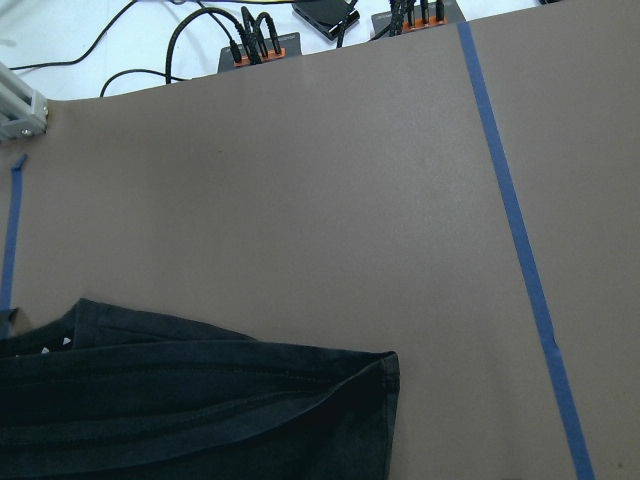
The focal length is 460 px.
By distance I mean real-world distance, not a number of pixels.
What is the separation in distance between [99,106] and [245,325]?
0.248 m

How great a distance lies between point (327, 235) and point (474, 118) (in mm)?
148

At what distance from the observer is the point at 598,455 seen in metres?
0.276

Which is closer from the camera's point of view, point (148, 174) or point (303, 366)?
point (303, 366)

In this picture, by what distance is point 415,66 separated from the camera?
15.15 inches

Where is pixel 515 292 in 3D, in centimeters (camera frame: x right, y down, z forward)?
(13.2, 3.7, 31.4)

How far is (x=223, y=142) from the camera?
38.8cm

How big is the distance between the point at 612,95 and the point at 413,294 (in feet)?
0.711

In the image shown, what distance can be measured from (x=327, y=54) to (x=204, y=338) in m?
0.258

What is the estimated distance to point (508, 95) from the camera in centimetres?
36.3

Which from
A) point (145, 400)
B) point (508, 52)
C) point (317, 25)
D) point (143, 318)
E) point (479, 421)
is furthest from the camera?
point (317, 25)

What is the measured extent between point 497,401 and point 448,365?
0.036 meters

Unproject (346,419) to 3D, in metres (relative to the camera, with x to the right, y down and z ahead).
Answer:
(0.016, 0.118, 0.302)

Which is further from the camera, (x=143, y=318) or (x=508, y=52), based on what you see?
(x=508, y=52)

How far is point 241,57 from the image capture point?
50.4 cm

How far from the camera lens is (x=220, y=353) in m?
0.322

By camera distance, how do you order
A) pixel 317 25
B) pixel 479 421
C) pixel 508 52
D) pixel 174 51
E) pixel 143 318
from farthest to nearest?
1. pixel 174 51
2. pixel 317 25
3. pixel 508 52
4. pixel 143 318
5. pixel 479 421

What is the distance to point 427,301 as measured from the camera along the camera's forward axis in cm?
32.1

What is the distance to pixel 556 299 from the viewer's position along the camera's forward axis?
1.012 feet

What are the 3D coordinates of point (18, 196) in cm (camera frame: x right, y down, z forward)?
(-26.2, -3.6, 40.0)

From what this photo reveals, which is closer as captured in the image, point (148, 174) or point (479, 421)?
point (479, 421)

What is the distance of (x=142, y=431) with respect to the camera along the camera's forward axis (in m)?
0.313

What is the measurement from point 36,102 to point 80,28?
27.1cm
